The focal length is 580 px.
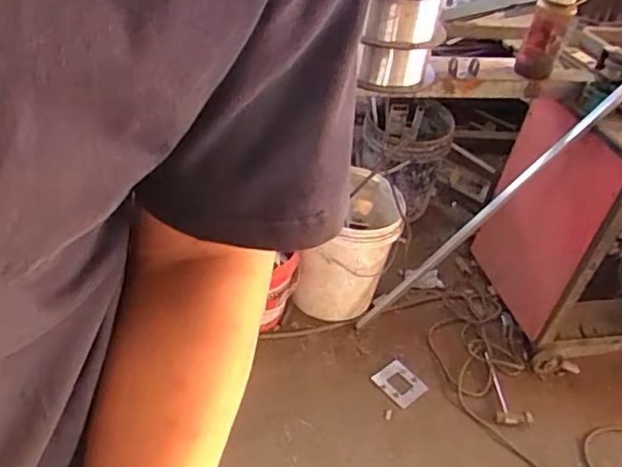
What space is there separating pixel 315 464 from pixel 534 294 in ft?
2.42

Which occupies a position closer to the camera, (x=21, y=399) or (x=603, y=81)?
(x=21, y=399)

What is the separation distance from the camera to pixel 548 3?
4.273 ft

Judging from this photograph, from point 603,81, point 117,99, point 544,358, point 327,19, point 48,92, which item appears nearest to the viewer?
point 48,92

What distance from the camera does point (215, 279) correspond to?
0.33 meters

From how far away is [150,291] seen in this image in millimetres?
336

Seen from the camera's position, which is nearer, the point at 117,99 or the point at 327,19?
the point at 117,99

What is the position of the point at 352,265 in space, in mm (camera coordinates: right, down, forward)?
(106, 83, 1501)

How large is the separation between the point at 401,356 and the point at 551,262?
0.48m

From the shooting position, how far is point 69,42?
0.549ft

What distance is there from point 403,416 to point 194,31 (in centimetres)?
140.0

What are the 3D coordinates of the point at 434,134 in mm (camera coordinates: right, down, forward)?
(397, -319, 1866)

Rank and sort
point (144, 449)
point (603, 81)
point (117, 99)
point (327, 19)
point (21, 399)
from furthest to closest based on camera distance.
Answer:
point (603, 81) > point (144, 449) > point (21, 399) > point (327, 19) > point (117, 99)

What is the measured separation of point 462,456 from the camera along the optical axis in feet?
4.57

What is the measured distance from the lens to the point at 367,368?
1559 mm

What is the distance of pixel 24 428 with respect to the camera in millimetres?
284

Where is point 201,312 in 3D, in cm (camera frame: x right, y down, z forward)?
(-6.3, 4.5, 33.1)

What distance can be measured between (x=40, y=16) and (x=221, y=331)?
0.675 feet

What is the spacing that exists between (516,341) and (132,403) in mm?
1517

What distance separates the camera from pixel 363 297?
5.313 feet

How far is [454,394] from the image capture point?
1518mm

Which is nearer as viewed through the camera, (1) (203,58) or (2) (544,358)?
(1) (203,58)

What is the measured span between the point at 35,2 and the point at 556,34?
135.2 centimetres
